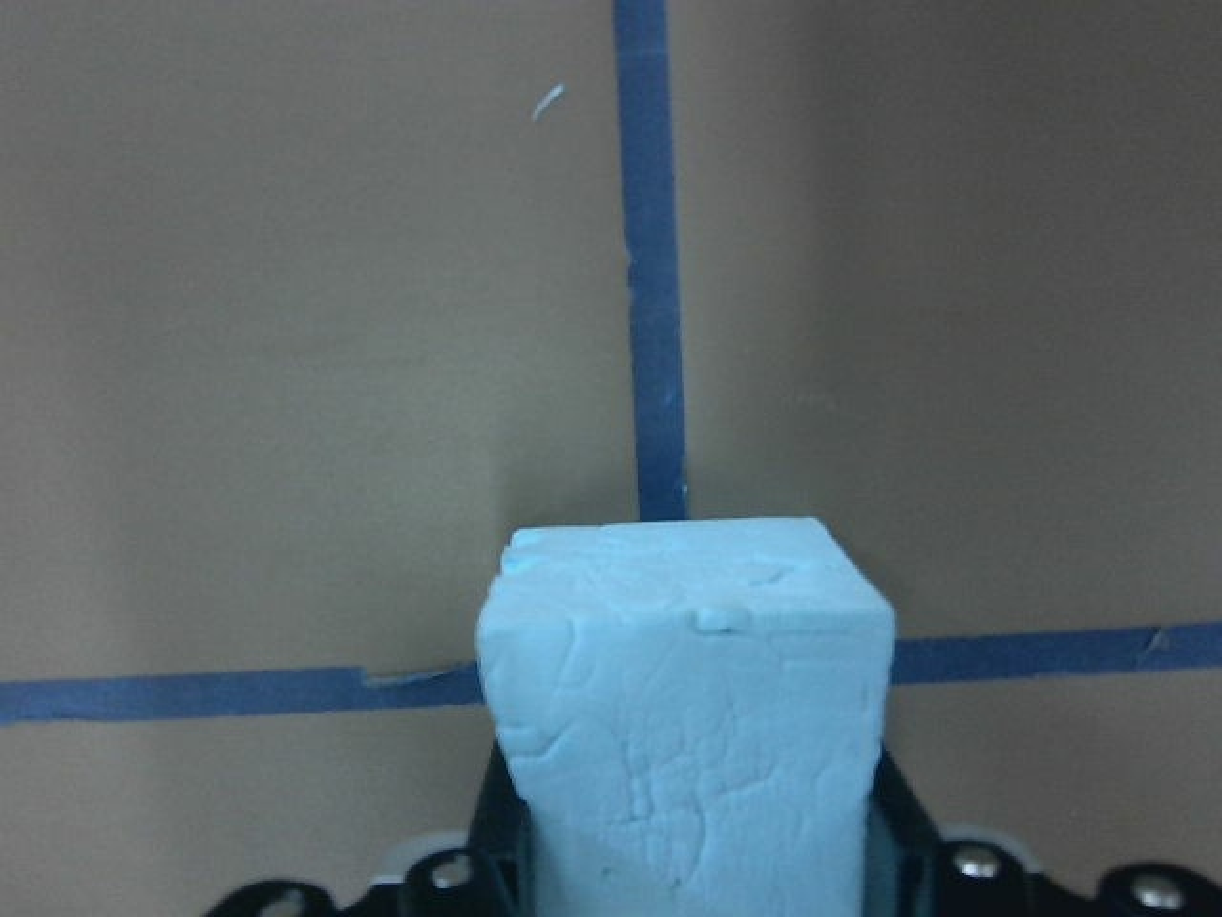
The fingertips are 2.7 cm off the table.
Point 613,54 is 0.0 cm above the table.
